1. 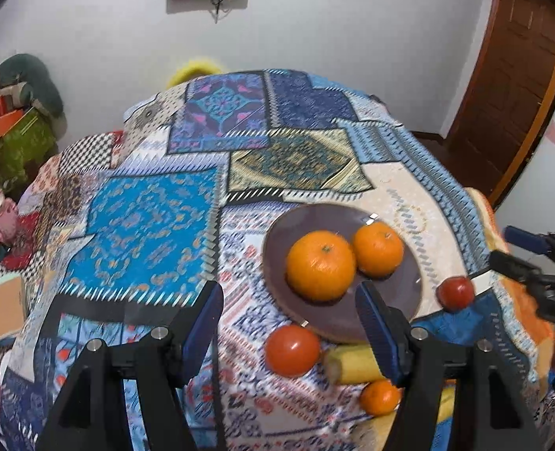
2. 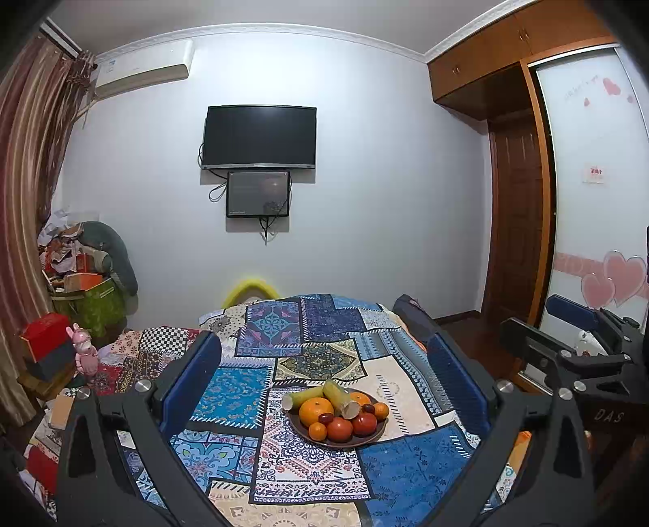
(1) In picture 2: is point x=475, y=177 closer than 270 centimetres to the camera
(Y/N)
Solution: Y
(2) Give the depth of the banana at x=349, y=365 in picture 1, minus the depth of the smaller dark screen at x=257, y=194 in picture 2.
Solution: -128.9 centimetres
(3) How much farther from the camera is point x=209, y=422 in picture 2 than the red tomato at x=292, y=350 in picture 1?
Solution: 20.4 centimetres
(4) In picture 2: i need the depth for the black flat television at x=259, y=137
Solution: 139.1 centimetres
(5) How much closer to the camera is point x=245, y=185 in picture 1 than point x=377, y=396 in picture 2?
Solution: 13.7 centimetres
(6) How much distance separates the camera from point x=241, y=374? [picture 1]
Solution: 17.7 centimetres
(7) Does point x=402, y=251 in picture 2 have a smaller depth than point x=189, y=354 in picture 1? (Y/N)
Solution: N
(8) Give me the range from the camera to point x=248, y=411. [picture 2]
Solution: 42.3 centimetres
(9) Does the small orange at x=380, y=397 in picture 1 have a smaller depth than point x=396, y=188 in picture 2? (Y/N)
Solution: Y
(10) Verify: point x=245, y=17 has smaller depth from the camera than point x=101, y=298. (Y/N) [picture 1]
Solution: N
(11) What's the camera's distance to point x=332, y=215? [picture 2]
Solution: 167.5 centimetres
